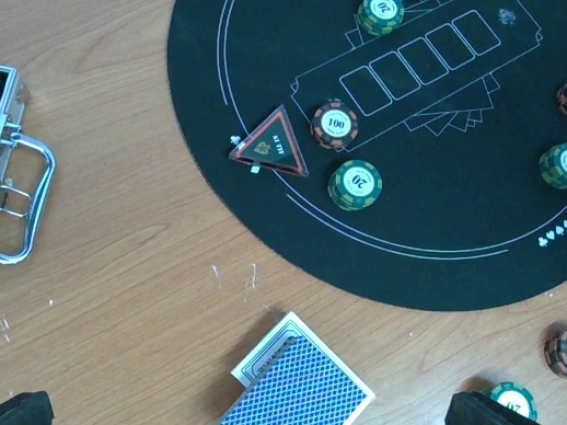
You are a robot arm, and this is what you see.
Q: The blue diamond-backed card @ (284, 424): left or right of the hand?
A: Right.
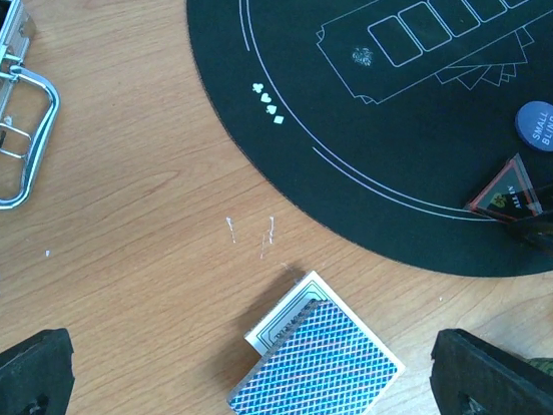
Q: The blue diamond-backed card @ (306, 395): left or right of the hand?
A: Right.
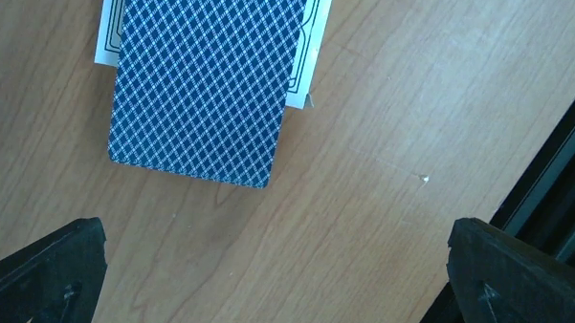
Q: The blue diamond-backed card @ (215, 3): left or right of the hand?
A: Left.
